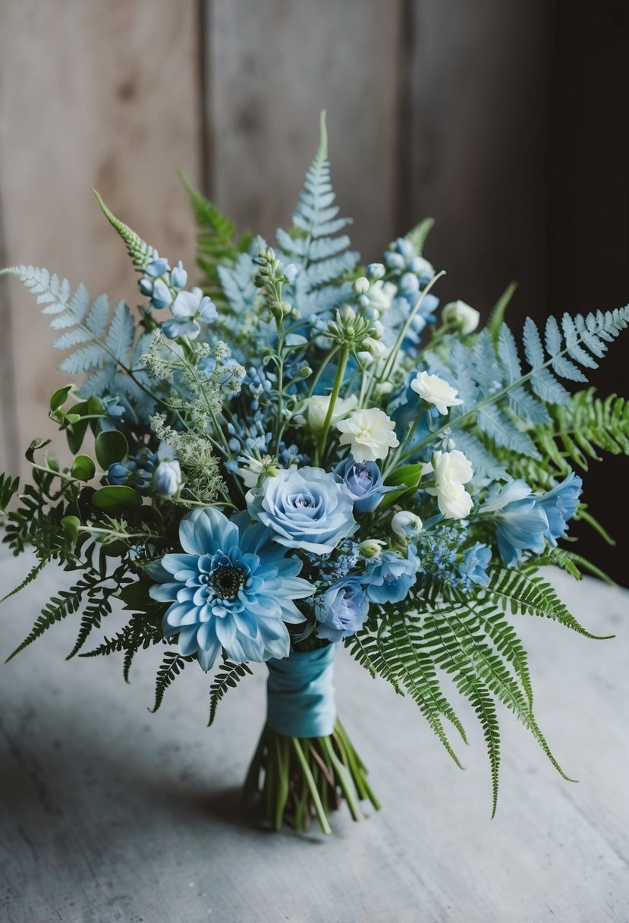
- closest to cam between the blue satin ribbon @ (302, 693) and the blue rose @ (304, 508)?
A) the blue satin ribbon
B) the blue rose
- B) the blue rose
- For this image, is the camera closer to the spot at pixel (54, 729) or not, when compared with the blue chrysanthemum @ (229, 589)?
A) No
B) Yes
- A) No
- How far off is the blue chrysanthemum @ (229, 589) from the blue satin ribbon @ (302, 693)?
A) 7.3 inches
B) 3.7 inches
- A) 7.3 inches
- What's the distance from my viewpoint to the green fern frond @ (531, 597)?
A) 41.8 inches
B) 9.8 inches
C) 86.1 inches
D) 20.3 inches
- A) 41.8 inches
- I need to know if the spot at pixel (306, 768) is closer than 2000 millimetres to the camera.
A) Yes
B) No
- A) Yes
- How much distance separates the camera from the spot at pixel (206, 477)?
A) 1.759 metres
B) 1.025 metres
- B) 1.025 metres
